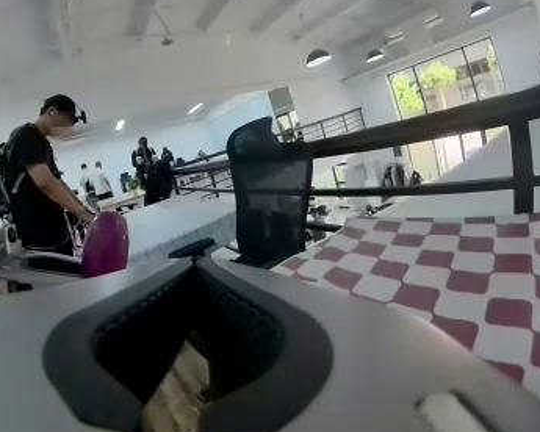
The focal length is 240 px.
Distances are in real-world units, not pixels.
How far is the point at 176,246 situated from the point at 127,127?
3.90 metres

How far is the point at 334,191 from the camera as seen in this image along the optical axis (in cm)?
108.8

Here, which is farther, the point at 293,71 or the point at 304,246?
the point at 293,71

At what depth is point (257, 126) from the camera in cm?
96.0

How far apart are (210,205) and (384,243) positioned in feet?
3.71

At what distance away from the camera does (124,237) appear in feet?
0.72

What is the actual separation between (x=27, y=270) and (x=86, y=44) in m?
4.56

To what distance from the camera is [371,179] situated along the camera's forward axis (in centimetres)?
632.2

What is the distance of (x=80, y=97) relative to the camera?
2722mm

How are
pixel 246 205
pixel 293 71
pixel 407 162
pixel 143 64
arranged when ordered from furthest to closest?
pixel 407 162, pixel 293 71, pixel 143 64, pixel 246 205

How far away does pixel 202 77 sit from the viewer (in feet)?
12.67

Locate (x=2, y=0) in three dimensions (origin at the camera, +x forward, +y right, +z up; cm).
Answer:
(76.0, -285.5, 223.8)

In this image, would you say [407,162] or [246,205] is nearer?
[246,205]

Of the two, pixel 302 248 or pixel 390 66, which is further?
pixel 390 66

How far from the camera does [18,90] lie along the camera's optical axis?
2035mm

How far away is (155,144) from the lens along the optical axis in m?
4.20

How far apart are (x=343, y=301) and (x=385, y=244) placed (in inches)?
26.40

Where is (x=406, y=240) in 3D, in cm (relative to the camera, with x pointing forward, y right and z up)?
(67.2, 37.5, -7.9)

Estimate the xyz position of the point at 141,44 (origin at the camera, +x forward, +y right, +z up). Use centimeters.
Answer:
(299.9, -215.0, 298.3)

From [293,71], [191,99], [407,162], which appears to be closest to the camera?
[191,99]

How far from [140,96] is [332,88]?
487.1 cm

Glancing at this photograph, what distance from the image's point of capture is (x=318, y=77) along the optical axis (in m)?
5.50

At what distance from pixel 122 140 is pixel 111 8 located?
2.48 meters
